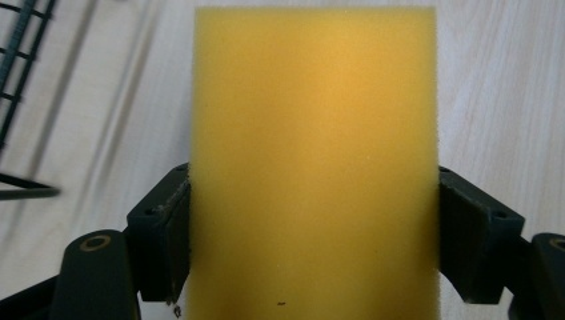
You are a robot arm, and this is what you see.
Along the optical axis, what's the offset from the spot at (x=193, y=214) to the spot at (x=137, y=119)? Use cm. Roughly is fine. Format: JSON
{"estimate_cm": 6}
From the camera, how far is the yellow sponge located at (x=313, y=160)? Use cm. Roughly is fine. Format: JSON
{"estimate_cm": 8}
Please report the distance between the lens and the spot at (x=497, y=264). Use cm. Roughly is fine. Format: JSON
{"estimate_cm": 7}
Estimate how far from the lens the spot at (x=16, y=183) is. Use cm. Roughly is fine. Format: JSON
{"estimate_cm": 14}
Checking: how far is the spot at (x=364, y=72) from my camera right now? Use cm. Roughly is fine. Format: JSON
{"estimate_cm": 8}
